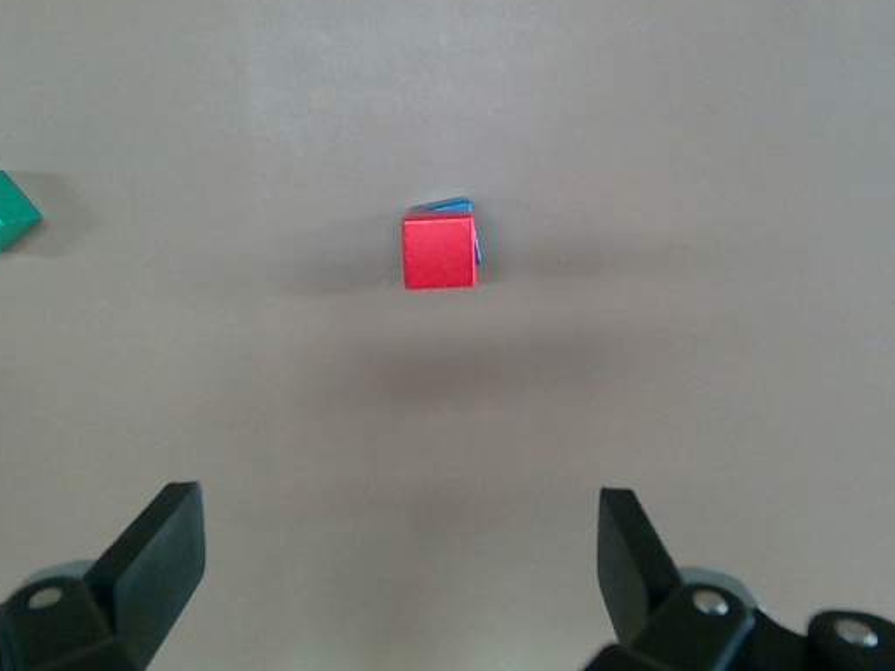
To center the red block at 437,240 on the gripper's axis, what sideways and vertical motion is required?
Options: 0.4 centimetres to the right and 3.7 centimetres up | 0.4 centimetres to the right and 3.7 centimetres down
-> 0.4 centimetres to the right and 3.7 centimetres up
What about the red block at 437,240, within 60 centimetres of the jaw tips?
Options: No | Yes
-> Yes
